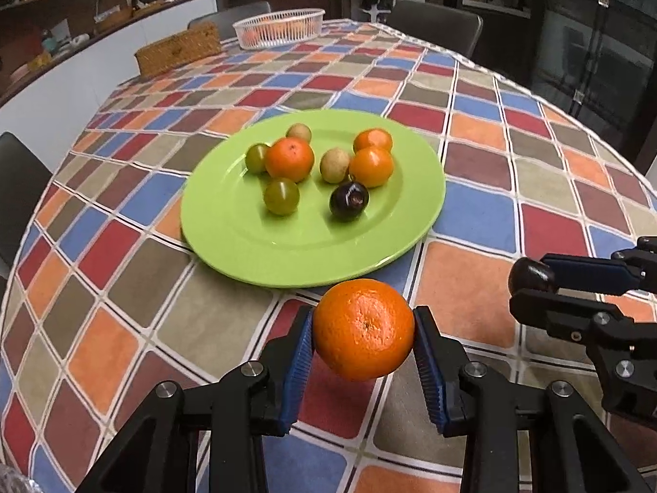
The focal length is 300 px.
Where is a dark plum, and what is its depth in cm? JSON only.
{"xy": [348, 200], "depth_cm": 20.6}
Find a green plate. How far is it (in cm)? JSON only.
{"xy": [251, 243], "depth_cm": 19.9}
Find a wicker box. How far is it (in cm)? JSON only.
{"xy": [178, 52], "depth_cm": 59.7}
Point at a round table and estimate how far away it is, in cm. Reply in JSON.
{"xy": [536, 219], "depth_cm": 23.2}
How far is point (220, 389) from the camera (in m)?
0.066
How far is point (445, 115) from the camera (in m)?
0.353
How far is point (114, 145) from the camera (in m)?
0.346
